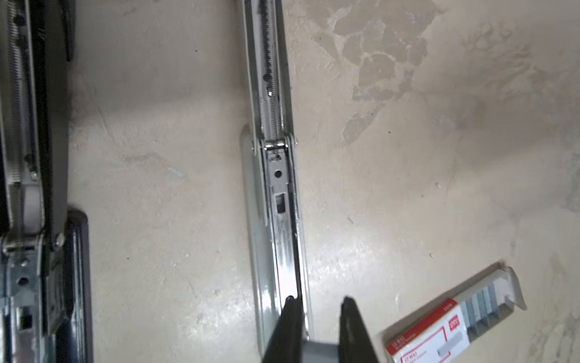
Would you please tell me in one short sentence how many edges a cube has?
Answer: A cube has twelve edges.
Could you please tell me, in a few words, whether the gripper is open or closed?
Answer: At least partly open
what is distance of the black stapler located at (23, 116) to the camera
Reply in plain English.
Answer: It's roughly 5.5 in from the lens.
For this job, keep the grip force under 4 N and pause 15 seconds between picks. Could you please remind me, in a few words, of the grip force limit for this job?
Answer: Under 4 N
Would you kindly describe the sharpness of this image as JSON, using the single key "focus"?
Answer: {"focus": "slightly soft"}
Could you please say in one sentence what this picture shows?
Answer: Two opened staplers and a small box with a red and white label lie on a pale, patchy surface, with dark gripper fingers at the bottom edge.
